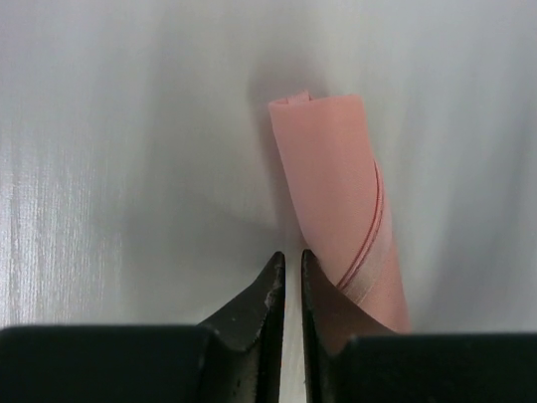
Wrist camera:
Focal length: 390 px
(1) Would moving the gripper 4.3 centimeters in its pointing direction leave it still before the pink fabric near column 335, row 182?
Solution: No.
(2) How far must I translate sideways so my jaws align with the pink fabric? In centimetres, please.
Solution: 1.7 to the right
